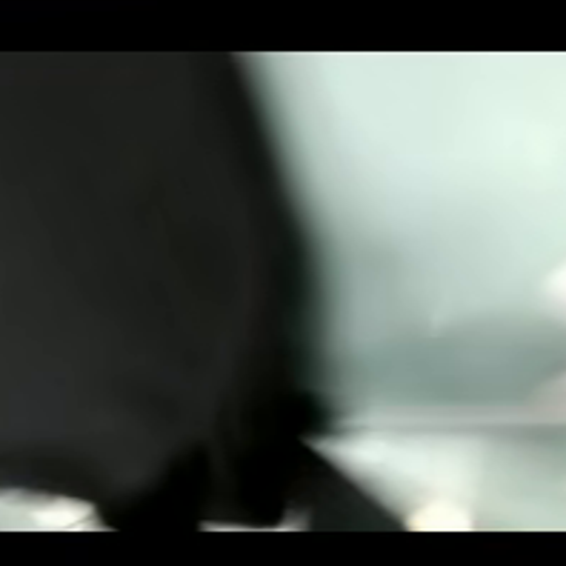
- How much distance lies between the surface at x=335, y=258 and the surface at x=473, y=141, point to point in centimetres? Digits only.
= 4.1
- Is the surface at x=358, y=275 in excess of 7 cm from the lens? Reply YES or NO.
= YES
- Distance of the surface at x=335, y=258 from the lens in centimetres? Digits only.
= 14.6
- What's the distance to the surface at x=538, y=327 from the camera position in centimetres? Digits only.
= 13.3
